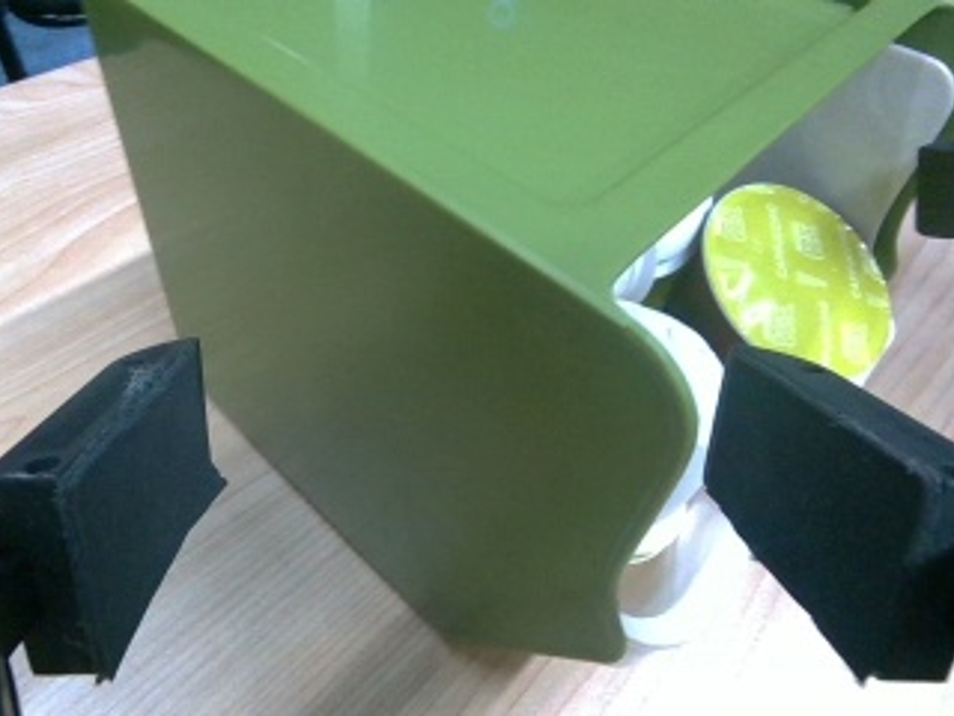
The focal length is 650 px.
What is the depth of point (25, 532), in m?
0.066
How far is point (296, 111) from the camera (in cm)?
9.4
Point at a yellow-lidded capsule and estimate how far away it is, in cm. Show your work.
Position in the image: (797, 281)
Edge pixels: (705, 233), (892, 326)
Span in pixels = √((892 − 705)² + (326 − 233)²) = 209 px
Real span ≈ 5.3 cm
Depth = focal length × real span / span in pixels = 650 × 5.3 / 209 = 16.5 cm
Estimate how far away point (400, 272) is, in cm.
9.5
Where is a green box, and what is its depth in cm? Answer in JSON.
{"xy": [424, 371], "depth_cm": 10.5}
